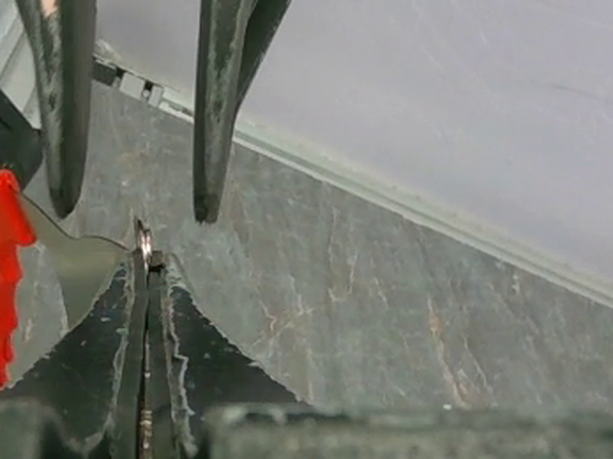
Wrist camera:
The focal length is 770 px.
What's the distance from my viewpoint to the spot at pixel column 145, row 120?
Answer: approx. 646 millimetres
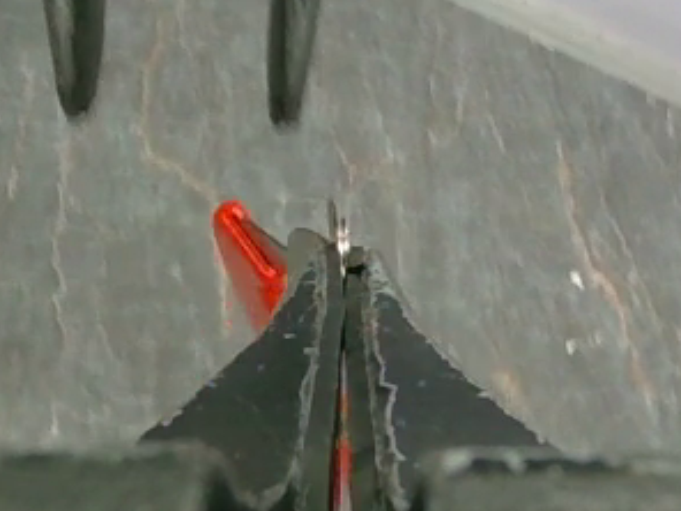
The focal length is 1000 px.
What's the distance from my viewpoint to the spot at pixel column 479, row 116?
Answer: approx. 646 millimetres
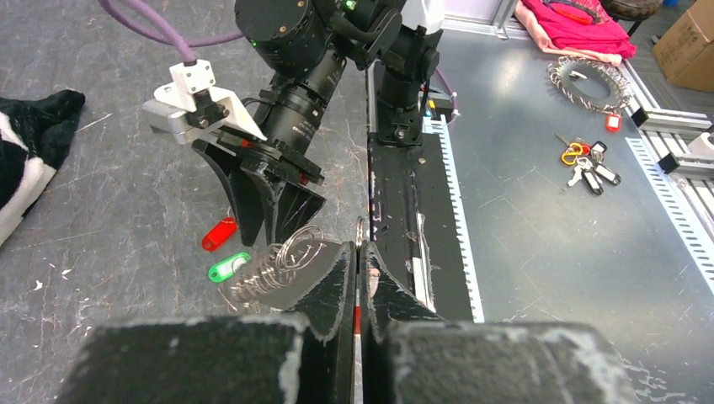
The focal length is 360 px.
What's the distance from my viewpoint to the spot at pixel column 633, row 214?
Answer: approx. 546 millimetres
